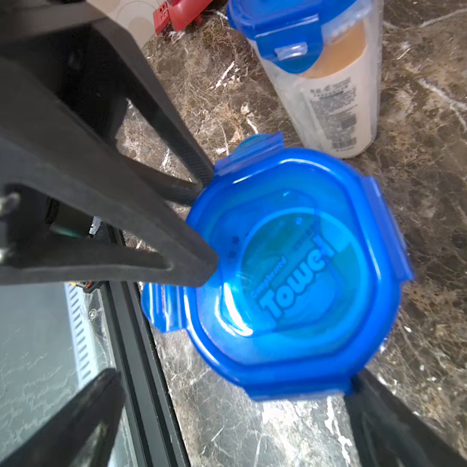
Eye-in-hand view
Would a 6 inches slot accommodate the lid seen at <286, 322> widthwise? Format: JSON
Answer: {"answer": true}
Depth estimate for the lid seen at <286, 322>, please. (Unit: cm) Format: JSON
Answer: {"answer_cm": 9.0}
